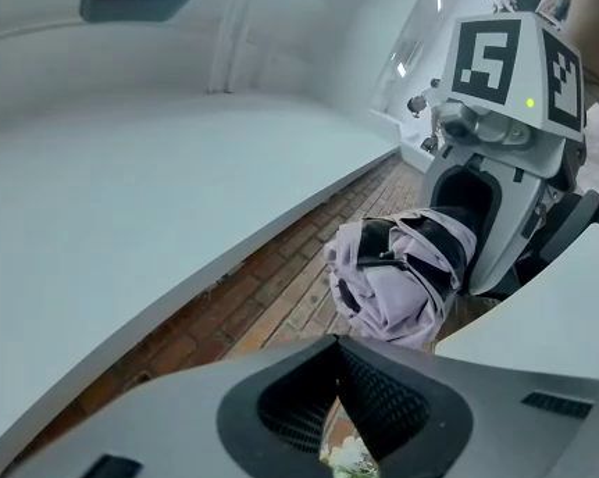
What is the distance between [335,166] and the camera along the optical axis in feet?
3.290

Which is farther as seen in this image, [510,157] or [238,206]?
[238,206]

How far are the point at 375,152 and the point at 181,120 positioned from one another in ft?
4.339

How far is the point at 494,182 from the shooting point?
0.358 ft

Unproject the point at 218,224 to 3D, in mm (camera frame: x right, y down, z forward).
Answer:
(-201, -35, 516)

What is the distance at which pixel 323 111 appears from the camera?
198.2 centimetres

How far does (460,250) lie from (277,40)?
8.316ft

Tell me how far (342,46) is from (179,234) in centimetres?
287.4

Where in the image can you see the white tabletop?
[570, 321]

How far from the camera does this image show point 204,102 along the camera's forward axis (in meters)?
1.139

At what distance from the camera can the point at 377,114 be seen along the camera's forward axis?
2223mm

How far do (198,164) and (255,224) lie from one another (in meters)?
0.325

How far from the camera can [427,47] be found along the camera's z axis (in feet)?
9.864

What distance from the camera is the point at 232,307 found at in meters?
0.533

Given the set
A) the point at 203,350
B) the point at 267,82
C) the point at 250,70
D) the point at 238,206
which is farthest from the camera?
the point at 267,82

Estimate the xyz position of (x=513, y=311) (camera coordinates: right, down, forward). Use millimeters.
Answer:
(502, 185, 334)

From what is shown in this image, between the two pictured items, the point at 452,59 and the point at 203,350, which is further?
the point at 203,350

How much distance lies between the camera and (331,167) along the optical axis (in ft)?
3.195
